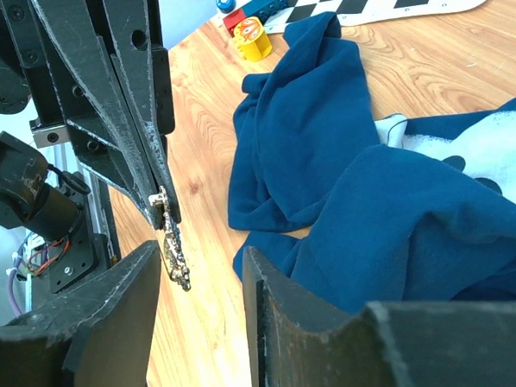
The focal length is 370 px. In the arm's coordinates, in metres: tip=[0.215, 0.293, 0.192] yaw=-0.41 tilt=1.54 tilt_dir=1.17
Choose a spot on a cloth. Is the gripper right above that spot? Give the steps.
Cloth: pixel (438, 200)
Spot straight below the gripper: (318, 360)
Offset right in the picture ≈ 0.095 m
Offset up in the picture ≈ 0.029 m
Picture right, in the arm's axes = (cos(yaw), sin(yaw)) = (cos(-0.41), sin(-0.41)) = (0.917, -0.399)
Picture up, in the arm's axes = (-sin(yaw), cos(yaw)) = (0.399, 0.917)
Move = offset right × picture right + offset up × picture up = 0.095 × (0.917, -0.399) + 0.029 × (0.399, 0.917) = (0.099, -0.011) m
Goal = tip + move = (0.215, 0.293) + (0.099, -0.011) = (0.314, 0.282) m
Length of the move = √(0.099² + (-0.011)²) = 0.100 m
Lined up (within 0.02 m)? 0.100 ≥ 0.02, so no
